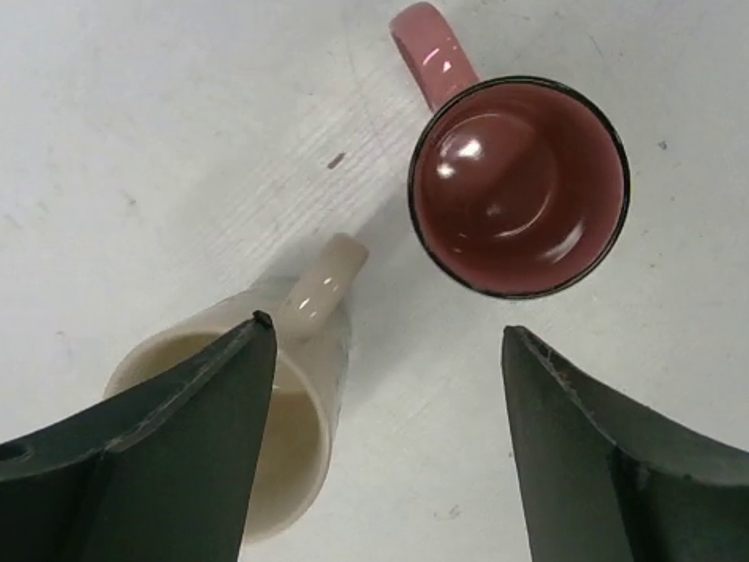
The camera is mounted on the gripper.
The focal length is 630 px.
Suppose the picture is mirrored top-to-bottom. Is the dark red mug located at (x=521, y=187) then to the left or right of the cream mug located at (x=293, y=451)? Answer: right
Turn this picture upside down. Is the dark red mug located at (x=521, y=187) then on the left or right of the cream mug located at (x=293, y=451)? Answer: left
